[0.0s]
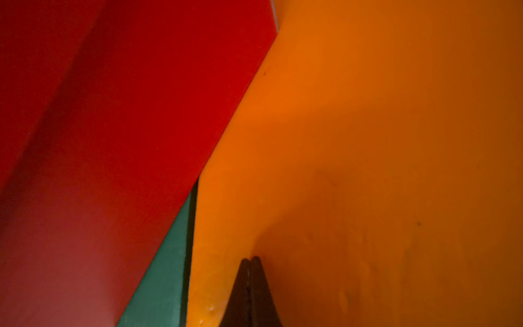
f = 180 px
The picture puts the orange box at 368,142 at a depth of 9.4cm.
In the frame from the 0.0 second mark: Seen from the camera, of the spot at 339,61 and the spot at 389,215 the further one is the spot at 339,61.
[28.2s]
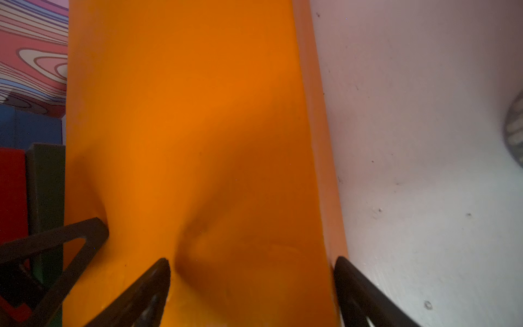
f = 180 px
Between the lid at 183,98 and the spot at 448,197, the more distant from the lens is the spot at 448,197.
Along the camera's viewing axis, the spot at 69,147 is 18.8cm out.
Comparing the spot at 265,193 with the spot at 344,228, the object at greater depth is the spot at 344,228.
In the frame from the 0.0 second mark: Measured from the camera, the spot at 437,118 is 8.8cm away.
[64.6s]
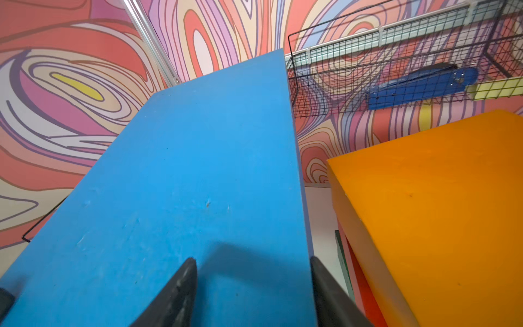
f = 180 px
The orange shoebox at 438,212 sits 19.7cm from the camera.
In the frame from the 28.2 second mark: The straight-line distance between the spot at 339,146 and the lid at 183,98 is 14.6cm.
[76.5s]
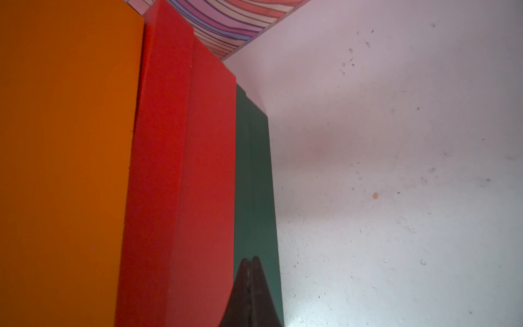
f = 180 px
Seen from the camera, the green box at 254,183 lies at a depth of 27.8cm.
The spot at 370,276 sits 22.2cm from the camera.
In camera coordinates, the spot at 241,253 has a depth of 22.0cm.
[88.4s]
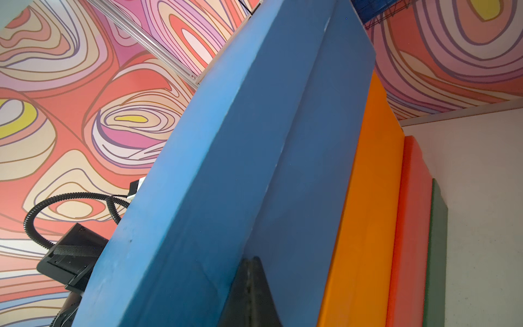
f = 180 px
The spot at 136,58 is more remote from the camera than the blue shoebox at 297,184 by 55.7cm.
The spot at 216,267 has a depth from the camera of 8.3cm.
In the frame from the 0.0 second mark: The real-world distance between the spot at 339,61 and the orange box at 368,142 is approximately 4.8cm.
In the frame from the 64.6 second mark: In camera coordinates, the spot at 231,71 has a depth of 29.2cm.
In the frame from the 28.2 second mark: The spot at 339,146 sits 17.9cm from the camera.
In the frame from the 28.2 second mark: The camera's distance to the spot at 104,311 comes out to 6.4cm.
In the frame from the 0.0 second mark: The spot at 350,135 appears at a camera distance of 9.7cm.
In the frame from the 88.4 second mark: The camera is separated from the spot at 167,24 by 62.2cm.
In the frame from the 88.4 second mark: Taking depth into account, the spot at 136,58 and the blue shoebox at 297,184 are 81.4cm apart.
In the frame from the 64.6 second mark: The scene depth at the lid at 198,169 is 16.2cm.
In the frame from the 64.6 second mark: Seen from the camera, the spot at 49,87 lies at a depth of 39.6cm.
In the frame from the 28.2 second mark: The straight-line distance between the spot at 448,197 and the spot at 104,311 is 22.0cm.
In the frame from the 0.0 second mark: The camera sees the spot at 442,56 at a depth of 9.2cm.
